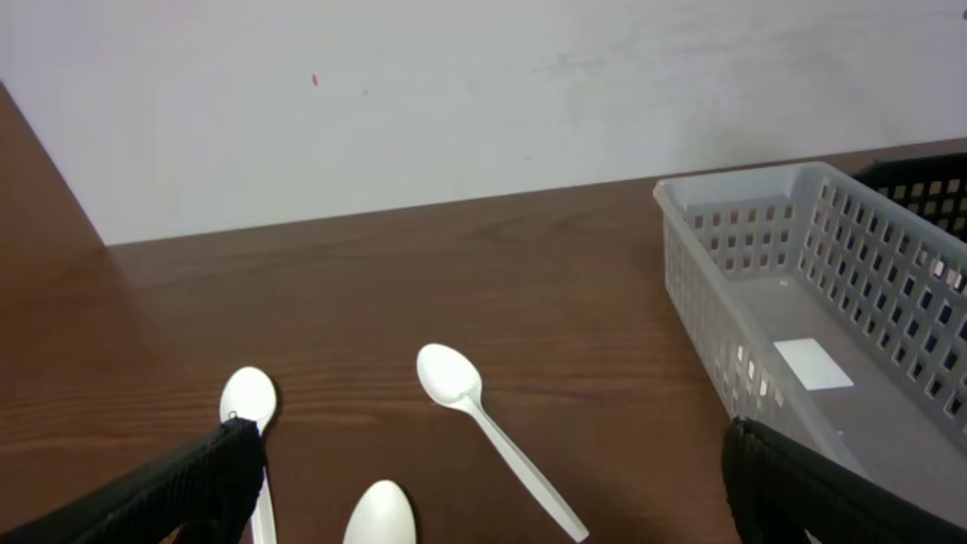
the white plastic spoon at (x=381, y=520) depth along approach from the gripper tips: 10.1 centimetres.
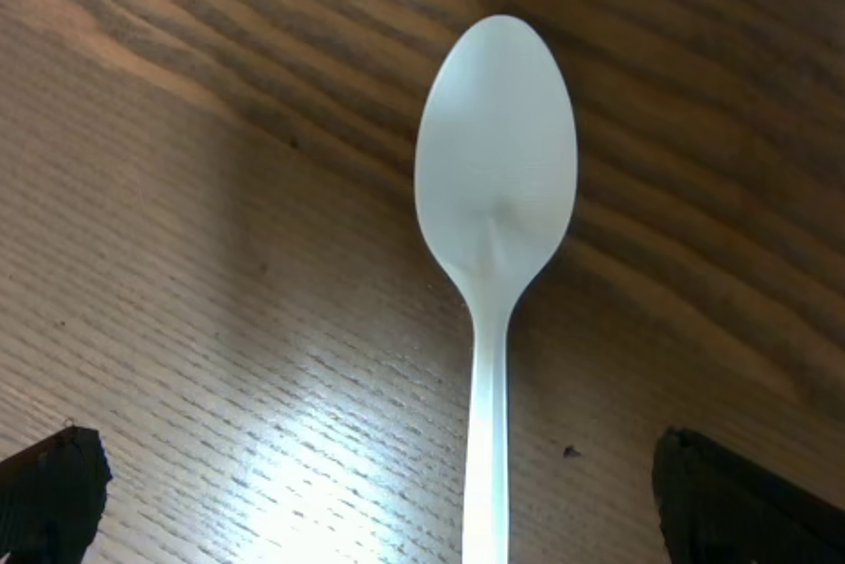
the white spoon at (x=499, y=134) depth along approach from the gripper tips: 6.8 centimetres.
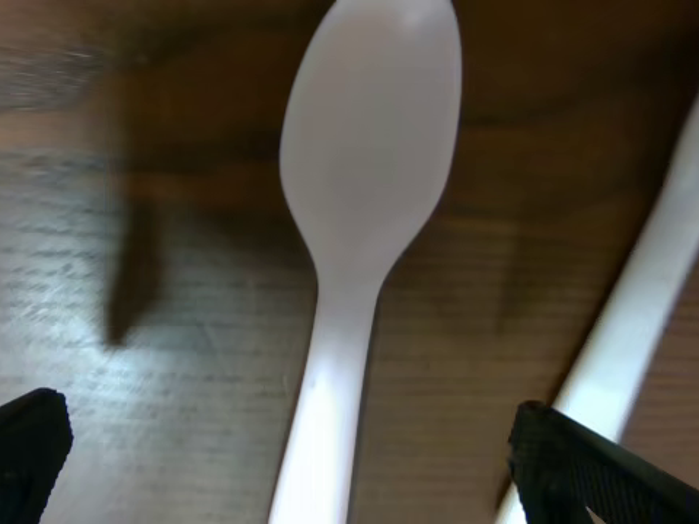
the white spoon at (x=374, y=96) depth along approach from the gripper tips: 2.5 centimetres.
